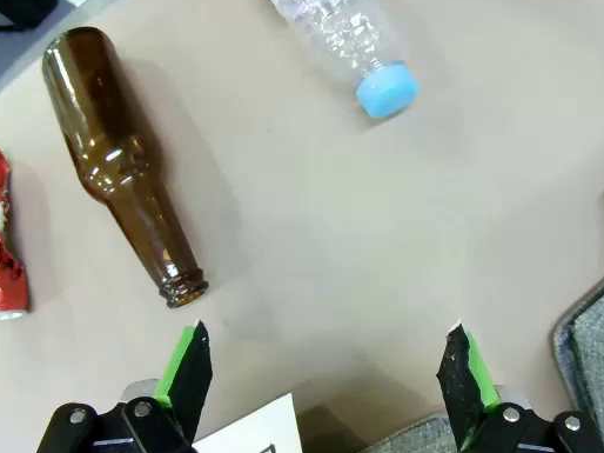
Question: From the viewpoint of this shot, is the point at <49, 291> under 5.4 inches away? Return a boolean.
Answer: false

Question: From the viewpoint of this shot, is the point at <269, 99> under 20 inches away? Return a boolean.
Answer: true

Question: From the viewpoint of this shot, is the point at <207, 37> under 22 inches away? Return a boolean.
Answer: true

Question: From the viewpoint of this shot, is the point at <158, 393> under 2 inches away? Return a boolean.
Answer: false

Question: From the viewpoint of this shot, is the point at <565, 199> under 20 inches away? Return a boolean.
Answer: true

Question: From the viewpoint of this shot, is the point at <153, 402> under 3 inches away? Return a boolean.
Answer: false

